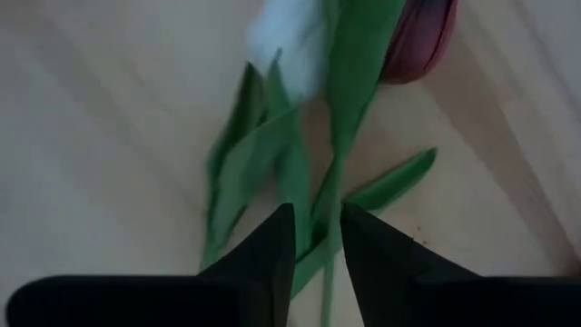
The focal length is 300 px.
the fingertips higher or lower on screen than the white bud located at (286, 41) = lower
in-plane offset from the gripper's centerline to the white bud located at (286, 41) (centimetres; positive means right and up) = -1.3, 6.0
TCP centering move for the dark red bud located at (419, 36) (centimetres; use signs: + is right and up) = 3.3, 6.1
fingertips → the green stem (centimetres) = 2.3
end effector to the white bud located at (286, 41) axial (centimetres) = 1.4
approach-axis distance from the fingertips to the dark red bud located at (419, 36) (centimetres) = 1.4
